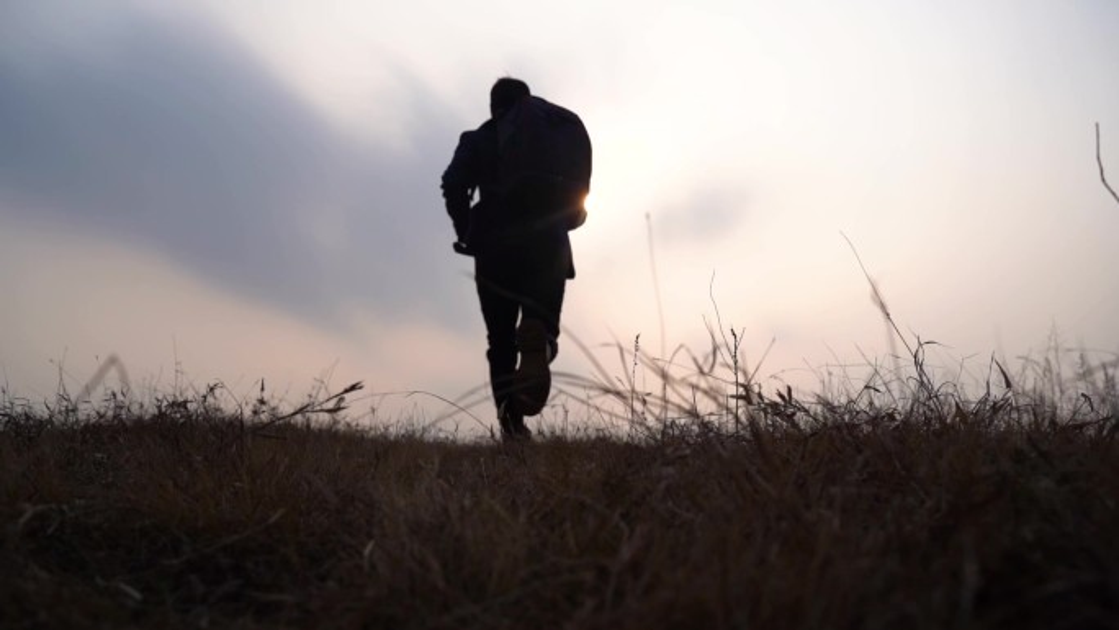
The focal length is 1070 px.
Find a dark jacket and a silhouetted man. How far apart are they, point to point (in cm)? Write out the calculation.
Dark jacket: pixel (491, 207), depth ≈ 492.9 cm
Silhouetted man: pixel (521, 238), depth ≈ 486.1 cm
Difference across the image ≈ 20.3 cm
Depth difference = 492.9 − 486.1 = 6.8 cm
Straight-line distance = √(difference across the image² + depth difference²) = √(20.3² + 6.8²) = 21.4 cm
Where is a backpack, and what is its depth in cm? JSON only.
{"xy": [543, 162], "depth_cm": 477.3}
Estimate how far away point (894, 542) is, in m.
2.36
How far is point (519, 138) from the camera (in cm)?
477.3
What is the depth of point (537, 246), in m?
4.88
